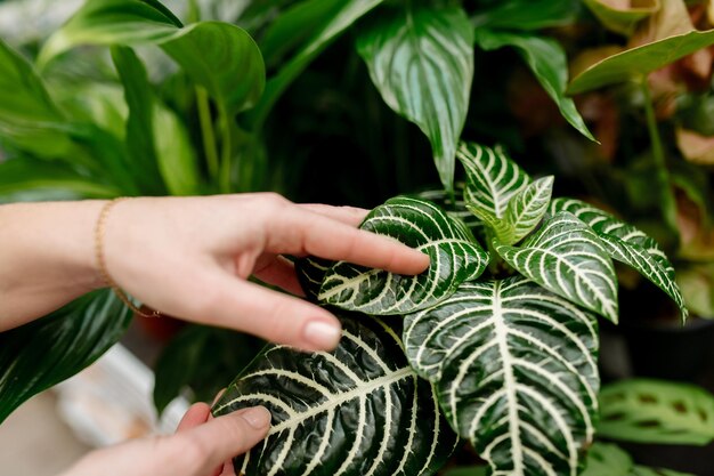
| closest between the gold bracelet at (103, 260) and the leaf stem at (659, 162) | gold bracelet |
